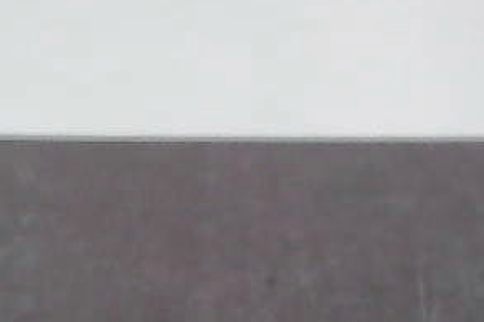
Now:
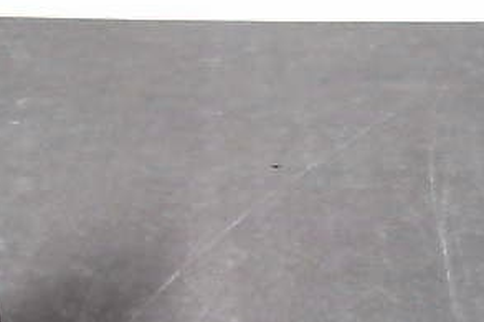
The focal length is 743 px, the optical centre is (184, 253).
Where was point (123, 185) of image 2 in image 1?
[122, 303]
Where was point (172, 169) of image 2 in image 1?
[170, 286]
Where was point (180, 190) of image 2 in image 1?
[178, 308]
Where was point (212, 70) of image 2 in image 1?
[208, 185]
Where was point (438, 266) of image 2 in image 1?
out of view
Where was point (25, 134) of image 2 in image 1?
[29, 252]
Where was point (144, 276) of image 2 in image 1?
out of view
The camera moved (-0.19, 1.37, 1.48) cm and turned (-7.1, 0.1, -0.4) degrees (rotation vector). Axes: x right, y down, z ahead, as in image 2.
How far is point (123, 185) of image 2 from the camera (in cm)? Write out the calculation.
In image 1: (122, 303)
Lens distortion: small
Without the rotation = (122, 303) rotated by (7.1, -0.1, 0.4) degrees = (121, 210)
Parallax in y = 210 - 185 = 25 px
Pixels from centre = 210 - 253 = -43 px
Depth = (focal length * move down - pixels from centre * move ahead) / parallax = (743 * 1.37 - (-43) * 1.48) / 25 = (1017.91 - (-63.64)) / 25 = 1081.55 / 25 = 43.3 cm
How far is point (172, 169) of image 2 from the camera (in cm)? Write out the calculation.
In image 1: (170, 286)
Lens distortion: small
Without the rotation = (170, 286) rotated by (7.1, -0.1, 0.4) degrees = (169, 194)
Parallax in y = 194 - 169 = 25 px
Pixels from centre = 194 - 253 = -59 px
Depth = (focal length * move down - pixels from centre * move ahead) / parallax = (743 * 1.37 - (-59) * 1.48) / 25 = (1017.91 - (-87.32)) / 25 = 1105.23 / 25 = 44.2 cm
